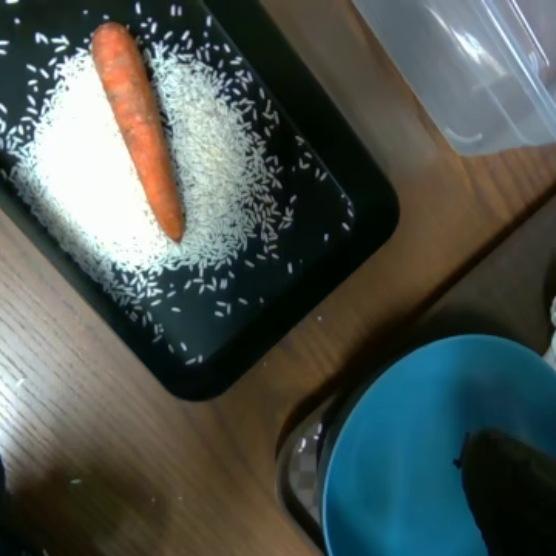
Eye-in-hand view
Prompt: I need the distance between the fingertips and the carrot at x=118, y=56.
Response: 25.1 centimeters

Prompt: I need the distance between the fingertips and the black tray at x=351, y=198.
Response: 27.5 centimeters

